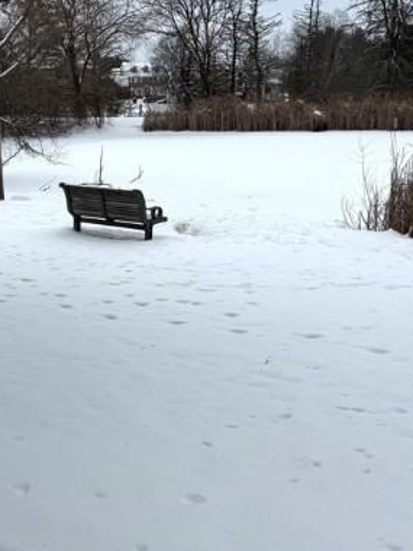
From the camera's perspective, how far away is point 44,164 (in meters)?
20.1

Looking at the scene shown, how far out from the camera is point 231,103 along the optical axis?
1182 inches

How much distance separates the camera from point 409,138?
76.3 feet

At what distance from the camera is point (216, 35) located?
4426 centimetres

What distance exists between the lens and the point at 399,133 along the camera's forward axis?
25.8 metres

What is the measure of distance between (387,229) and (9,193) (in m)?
8.45

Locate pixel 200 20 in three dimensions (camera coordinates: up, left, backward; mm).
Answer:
(16244, 388, -43547)

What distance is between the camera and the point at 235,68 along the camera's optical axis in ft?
160

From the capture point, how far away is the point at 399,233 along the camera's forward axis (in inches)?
358

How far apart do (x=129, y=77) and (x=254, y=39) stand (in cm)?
3176

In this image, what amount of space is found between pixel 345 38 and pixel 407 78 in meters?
6.73

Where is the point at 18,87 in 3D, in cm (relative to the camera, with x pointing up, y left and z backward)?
(667, 666, -2395)

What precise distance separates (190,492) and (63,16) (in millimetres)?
31015

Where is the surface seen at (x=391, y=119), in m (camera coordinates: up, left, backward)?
(6.11, -7.20, -27.02)

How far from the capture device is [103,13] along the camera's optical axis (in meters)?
34.4

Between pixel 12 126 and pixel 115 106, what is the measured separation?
1705cm

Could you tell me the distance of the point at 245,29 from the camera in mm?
48200
